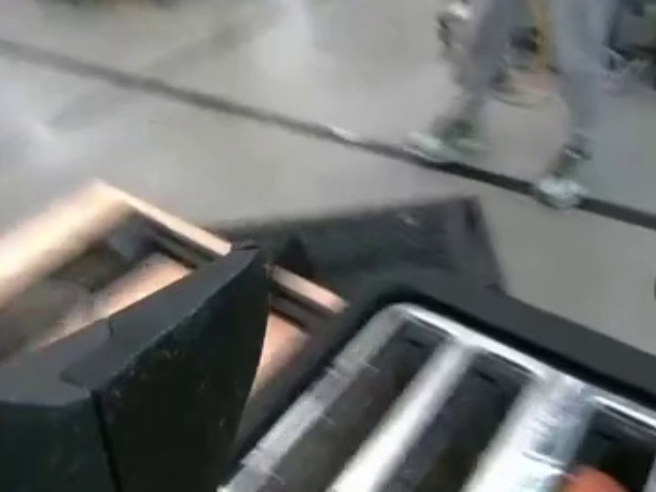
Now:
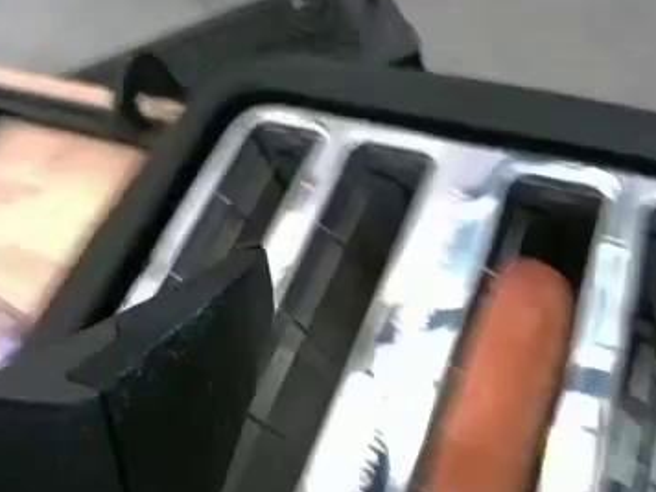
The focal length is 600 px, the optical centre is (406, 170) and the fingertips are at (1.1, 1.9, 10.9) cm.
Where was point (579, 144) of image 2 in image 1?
[651, 392]
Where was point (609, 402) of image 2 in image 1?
out of view
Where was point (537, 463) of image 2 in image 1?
out of view
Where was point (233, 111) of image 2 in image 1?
[382, 304]
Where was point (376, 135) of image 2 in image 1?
[492, 346]
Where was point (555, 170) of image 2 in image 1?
[628, 407]
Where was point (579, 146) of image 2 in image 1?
[651, 394]
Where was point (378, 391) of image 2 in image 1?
out of view
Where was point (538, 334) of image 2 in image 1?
out of view
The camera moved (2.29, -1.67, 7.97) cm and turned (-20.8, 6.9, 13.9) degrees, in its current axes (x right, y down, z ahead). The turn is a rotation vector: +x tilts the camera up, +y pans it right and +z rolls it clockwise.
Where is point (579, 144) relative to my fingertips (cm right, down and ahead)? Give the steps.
In image 1: (651, 392)
Lens distortion: small, but the shift is too small to rely on once the turn is undone
Estimated depth: about 18.4 cm
Right of the camera = (x - centre x) * depth / focal length = (579 - 406) * 18.4 / 600 = 5.3 cm
Down from the camera = (y - centre y) * depth / focal length = (144 - 170) * 18.4 / 600 = -0.8 cm
Offset = (right, down, depth) - fingertips = (5.3, -0.8, 18.4) - (1.1, 1.9, 10.9) = (4.2, -2.7, 7.5) cm
Is that point where the fingertips would close? no
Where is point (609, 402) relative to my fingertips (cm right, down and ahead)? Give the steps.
In image 1: out of view, so can't triangulate
Estimated depth: about 15.5 cm
Right of the camera = (x - centre x) * depth / focal length = (609 - 406) * 15.5 / 600 = 5.2 cm
Down from the camera = (y - centre y) * depth / focal length = (402 - 170) * 15.5 / 600 = 6.0 cm
Offset = (right, down, depth) - fingertips = (5.2, 6.0, 15.5) - (1.1, 1.9, 10.9) = (4.1, 4.1, 4.6) cm
Is that point where the fingertips would close? no
